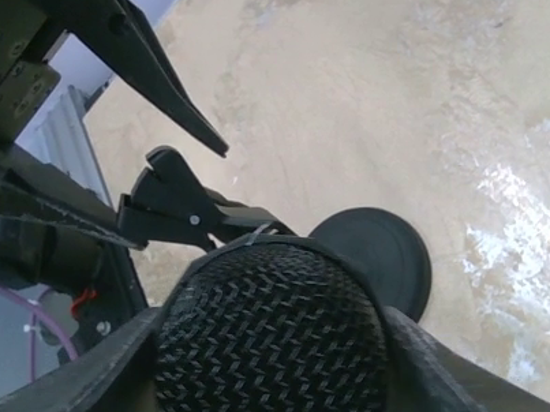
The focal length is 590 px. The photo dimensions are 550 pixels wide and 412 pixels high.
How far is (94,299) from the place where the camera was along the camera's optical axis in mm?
603

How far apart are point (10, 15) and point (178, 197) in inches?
3.64

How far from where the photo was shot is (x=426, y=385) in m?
0.097

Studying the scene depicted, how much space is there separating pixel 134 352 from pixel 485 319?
0.299 m

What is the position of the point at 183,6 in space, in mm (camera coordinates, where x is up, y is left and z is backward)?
(231, 107, -706)

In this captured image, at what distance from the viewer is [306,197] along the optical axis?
485 mm

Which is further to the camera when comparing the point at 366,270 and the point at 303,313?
the point at 366,270

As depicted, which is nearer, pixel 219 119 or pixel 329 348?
pixel 329 348

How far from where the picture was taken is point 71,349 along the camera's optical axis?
0.601 meters

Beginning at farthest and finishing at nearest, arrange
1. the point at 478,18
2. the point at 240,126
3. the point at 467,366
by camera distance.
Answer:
the point at 240,126 → the point at 478,18 → the point at 467,366

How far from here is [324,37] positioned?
53.6 cm

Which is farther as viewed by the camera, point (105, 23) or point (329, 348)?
point (105, 23)

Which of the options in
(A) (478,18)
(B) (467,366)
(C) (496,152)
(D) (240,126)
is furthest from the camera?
(D) (240,126)

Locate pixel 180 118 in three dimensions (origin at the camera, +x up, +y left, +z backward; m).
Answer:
(0.036, 0.039, -0.251)

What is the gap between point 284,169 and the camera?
51.1cm

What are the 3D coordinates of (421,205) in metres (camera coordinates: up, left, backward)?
(0.000, -0.102, -0.415)

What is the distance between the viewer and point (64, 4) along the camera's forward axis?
19.8 cm

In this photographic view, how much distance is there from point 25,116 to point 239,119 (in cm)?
31.9

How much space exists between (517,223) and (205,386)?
30.7 centimetres

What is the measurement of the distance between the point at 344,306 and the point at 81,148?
0.679m

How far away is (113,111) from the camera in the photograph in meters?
0.724

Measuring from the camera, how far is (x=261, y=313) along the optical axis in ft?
0.370

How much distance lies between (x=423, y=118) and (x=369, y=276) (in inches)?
4.93
